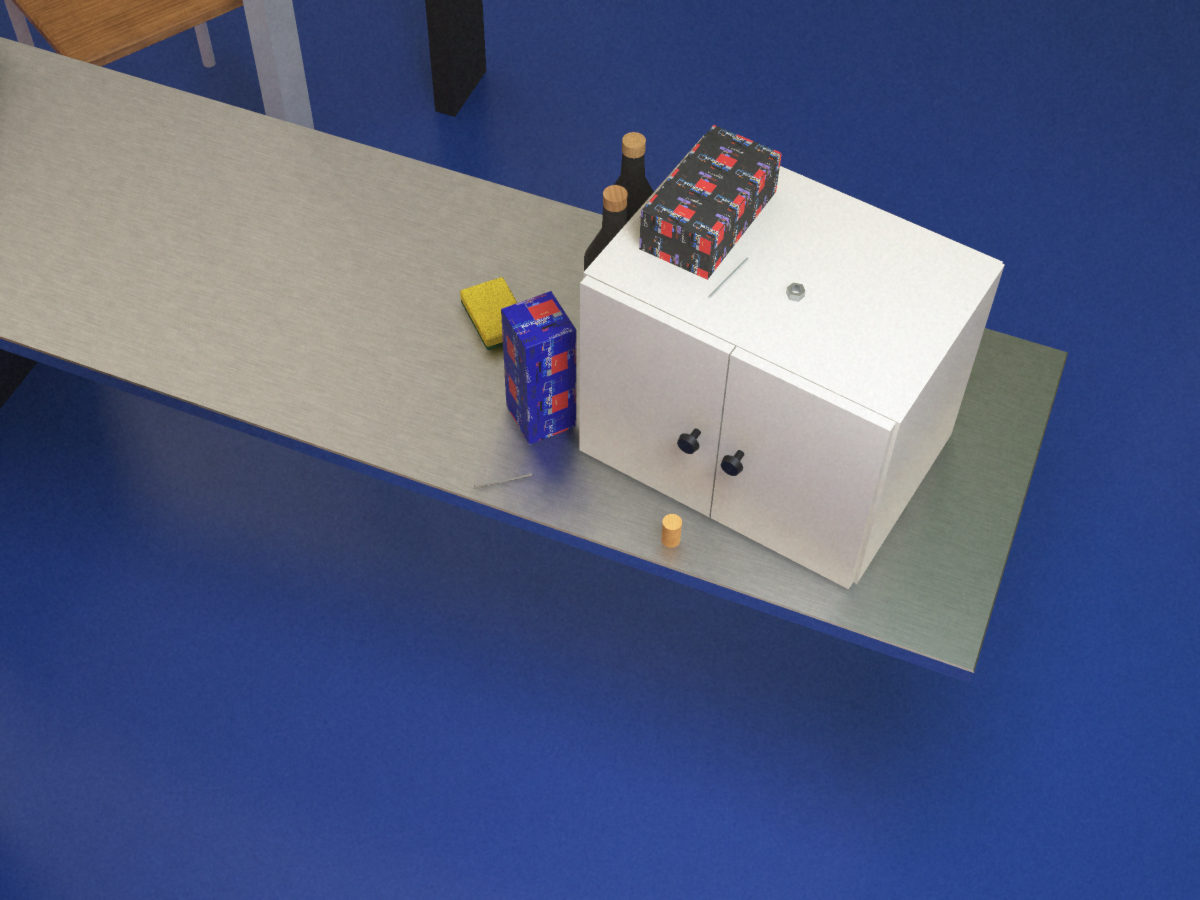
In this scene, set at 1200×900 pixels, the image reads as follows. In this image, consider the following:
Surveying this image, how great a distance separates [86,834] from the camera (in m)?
2.513

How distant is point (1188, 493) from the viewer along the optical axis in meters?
2.939

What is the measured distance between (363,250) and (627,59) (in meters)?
1.533

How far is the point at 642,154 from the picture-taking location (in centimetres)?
202.4

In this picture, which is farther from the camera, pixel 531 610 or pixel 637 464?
pixel 531 610

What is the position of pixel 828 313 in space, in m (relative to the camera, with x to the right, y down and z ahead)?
(0.261, -0.156, 1.810)

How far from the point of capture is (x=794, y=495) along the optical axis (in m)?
1.894

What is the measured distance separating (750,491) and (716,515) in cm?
9.4

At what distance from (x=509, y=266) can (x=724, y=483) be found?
537mm

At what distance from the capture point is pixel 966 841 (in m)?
2.525

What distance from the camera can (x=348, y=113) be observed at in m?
3.533

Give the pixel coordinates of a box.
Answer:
(709,201)

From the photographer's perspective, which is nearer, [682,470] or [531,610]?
[682,470]

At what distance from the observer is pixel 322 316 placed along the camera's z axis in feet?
7.324

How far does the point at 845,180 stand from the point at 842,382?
1771 mm

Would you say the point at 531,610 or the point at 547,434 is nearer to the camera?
the point at 547,434

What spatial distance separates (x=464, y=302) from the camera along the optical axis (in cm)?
223.0

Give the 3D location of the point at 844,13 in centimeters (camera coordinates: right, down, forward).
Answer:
(58.1, -103.7, 376.6)
